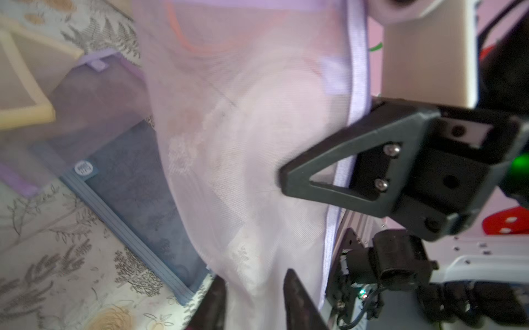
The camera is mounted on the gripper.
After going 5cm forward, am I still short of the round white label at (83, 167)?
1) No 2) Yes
2) Yes
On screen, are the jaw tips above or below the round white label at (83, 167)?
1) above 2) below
2) below
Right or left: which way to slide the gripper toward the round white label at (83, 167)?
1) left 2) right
1) left
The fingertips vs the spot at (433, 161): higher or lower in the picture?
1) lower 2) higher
1) lower
